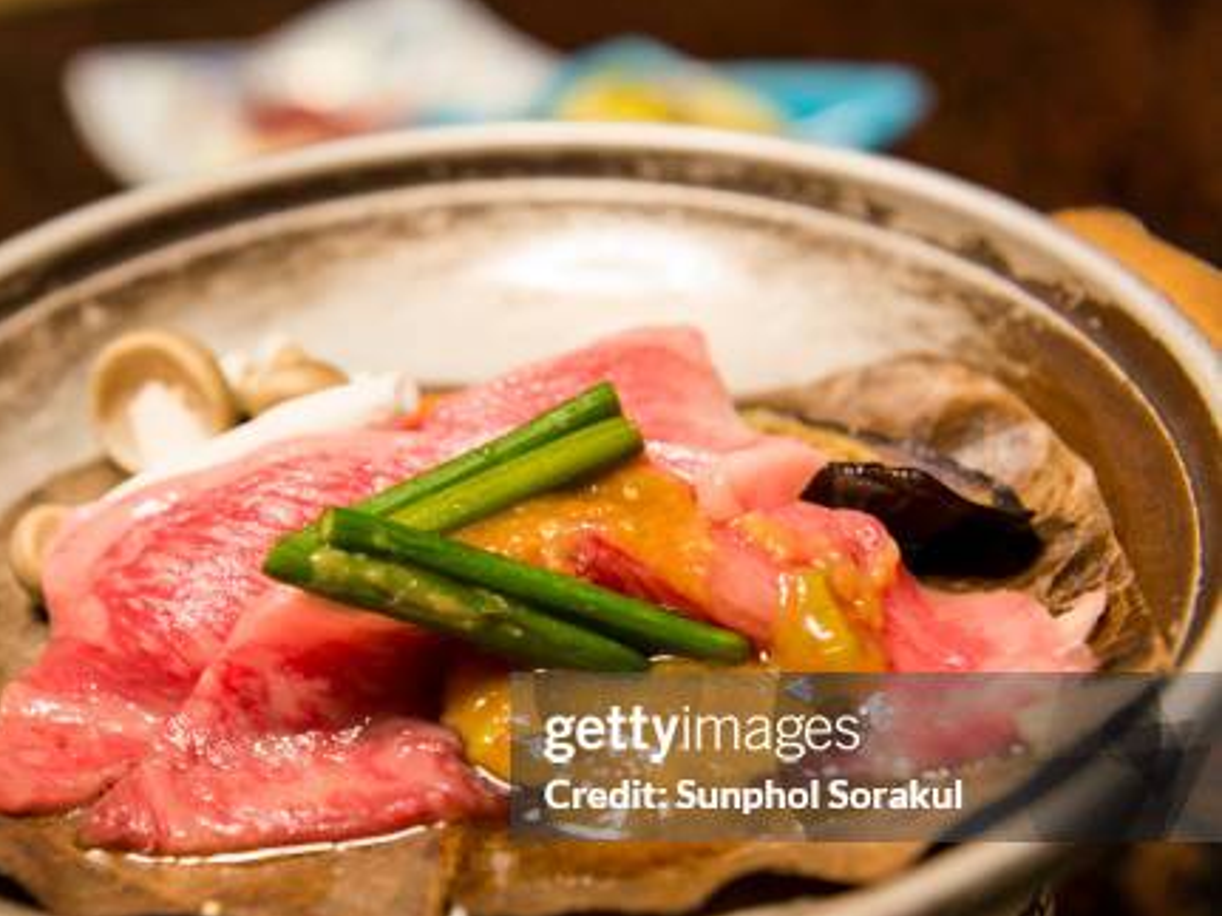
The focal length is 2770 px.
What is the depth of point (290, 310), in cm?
42.9
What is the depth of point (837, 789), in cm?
33.2
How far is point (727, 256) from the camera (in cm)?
42.0
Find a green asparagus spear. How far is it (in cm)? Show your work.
Pixel: (534, 588)
Opposite edges: (324, 520), (744, 656)
Span in the image = sqrt((744 - 324)^2 + (656 - 520)^2) = 441 px
Real span ≈ 5.4 cm
Distance = focal length * real span / span in the image = 2770 * 5.4 / 441 = 33.9 cm
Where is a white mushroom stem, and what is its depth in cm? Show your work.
Pixel: (293, 423)
Opposite edges: (106, 497), (415, 384)
Span in the image = sqrt((415 - 106)^2 + (497 - 384)^2) = 329 px
Real span ≈ 4.6 cm
Distance = focal length * real span / span in the image = 2770 * 4.6 / 329 = 38.7 cm
